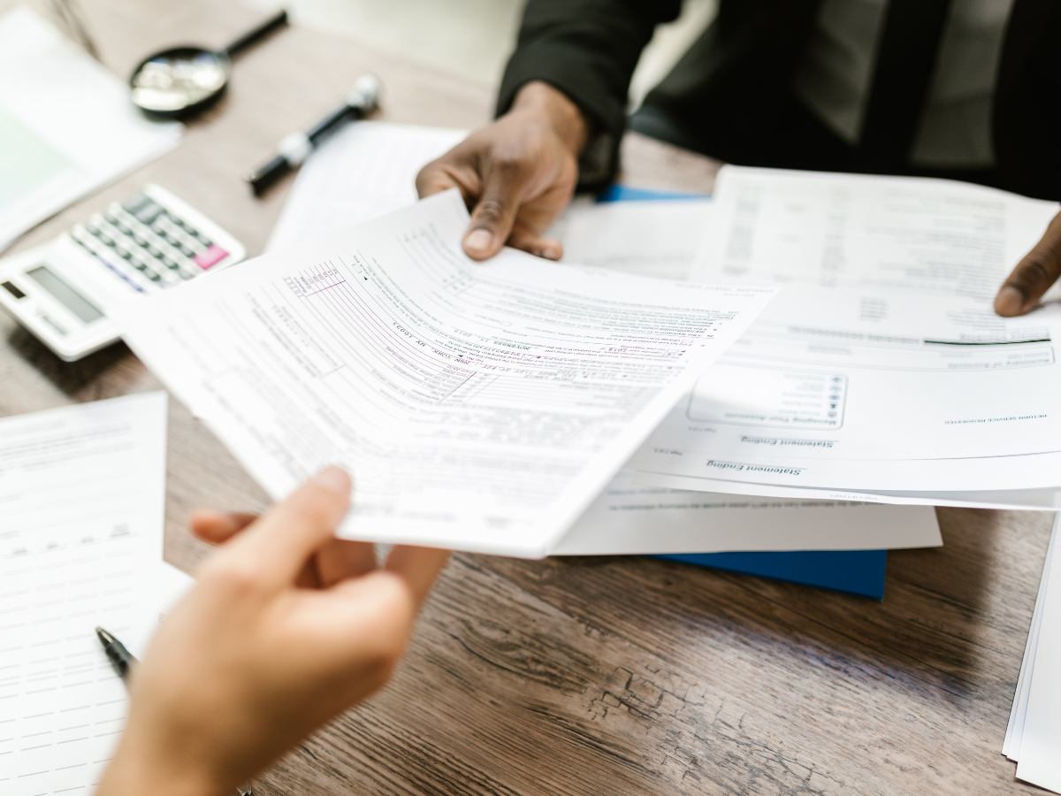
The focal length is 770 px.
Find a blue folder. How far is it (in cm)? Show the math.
Pixel: (779, 563)
Endpoints: (616, 185), (820, 585)
Apparent size = sqrt((820 - 616)**2 + (585 - 185)**2) = 449 px
Physical size ~ 22.1 cm
Distance = focal length * physical size / apparent size = 770 * 22.1 / 449 = 37.9 cm
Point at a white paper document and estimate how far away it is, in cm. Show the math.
Pixel: (437, 371)
Endpoints: (134, 350), (686, 387)
Apparent size = sqrt((686 - 134)**2 + (387 - 350)**2) = 553 px
Physical size ~ 23.3 cm
Distance = focal length * physical size / apparent size = 770 * 23.3 / 553 = 32.4 cm
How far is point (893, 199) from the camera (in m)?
0.48
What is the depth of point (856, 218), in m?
0.48
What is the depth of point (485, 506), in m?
0.28
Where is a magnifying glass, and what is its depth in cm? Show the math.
Pixel: (191, 74)
Endpoints: (133, 103), (286, 22)
Apparent size = sqrt((286 - 133)**2 + (103 - 22)**2) = 173 px
Physical size ~ 13.7 cm
Distance = focal length * physical size / apparent size = 770 * 13.7 / 173 = 61.0 cm
